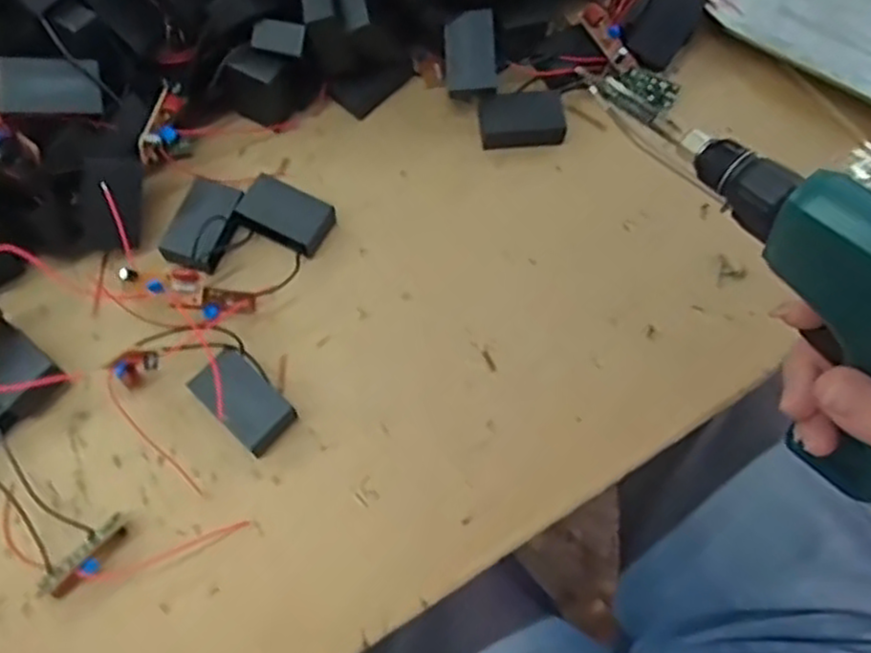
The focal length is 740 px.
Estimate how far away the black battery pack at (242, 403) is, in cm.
36.2
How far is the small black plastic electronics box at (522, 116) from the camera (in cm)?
43.1
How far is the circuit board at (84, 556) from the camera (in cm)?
33.1
